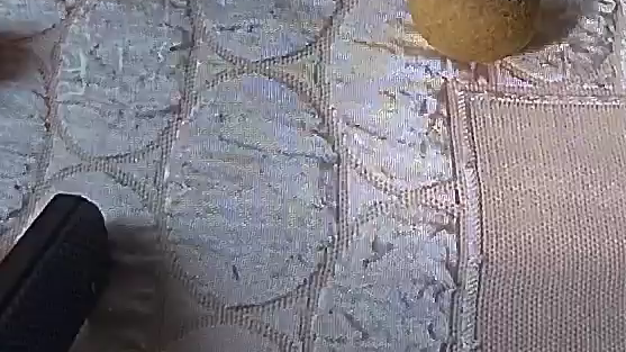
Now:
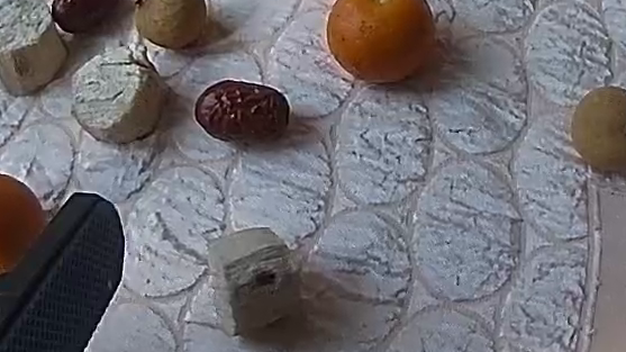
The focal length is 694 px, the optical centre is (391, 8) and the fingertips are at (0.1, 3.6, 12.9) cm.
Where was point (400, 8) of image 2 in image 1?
out of view
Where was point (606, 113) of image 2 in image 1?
out of view
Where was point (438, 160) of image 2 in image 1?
[203, 76]
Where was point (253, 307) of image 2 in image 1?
out of view
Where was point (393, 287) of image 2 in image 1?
[134, 291]
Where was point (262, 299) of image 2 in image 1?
out of view
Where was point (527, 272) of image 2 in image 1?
[353, 250]
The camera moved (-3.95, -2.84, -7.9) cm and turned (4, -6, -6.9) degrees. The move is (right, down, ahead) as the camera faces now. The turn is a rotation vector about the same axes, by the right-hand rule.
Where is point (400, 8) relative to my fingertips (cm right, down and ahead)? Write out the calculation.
Match in image 1: out of view, so can't triangulate
Depth by eye ≈ 21.6 cm
Right of the camera = (x − centre x) × depth / focal length = (400 − 391) × 21.6 / 694 = 0.3 cm
Down from the camera = (y − centre y) × depth / focal length = (8 − 8) × 21.6 / 694 = 0.0 cm
Offset = (right, down, depth) − fingertips = (0.3, 0.0, 21.6) − (0.1, 3.6, 12.9) = (0.2, -3.6, 8.7) cm
Would closing now pinch that exact spot? no
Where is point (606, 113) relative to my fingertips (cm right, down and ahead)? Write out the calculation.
Match in image 1: out of view, so can't triangulate
Depth by eye ≈ 19.8 cm
Right of the camera ≈ 6.4 cm
Down from the camera ≈ 3.1 cm
Offset = (right, down, depth) − fingertips = (6.4, 3.1, 19.8) − (0.1, 3.6, 12.9) = (6.3, -0.5, 6.9) cm
Would closing now pinch that exact spot? no
